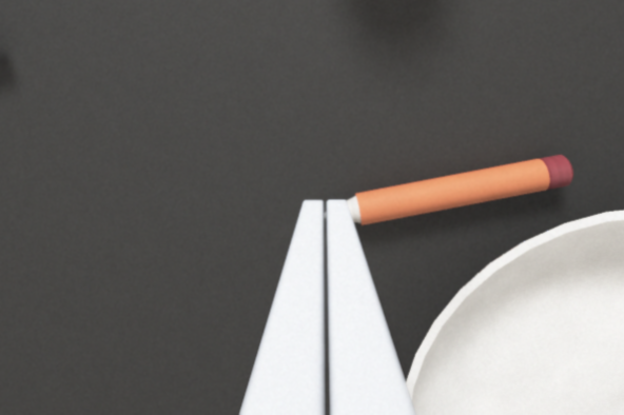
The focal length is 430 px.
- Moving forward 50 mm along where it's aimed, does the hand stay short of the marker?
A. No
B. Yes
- A
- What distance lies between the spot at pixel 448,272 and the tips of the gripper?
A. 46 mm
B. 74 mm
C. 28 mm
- B
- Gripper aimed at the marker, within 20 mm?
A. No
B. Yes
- A
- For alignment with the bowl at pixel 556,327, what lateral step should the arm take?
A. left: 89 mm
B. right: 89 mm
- B
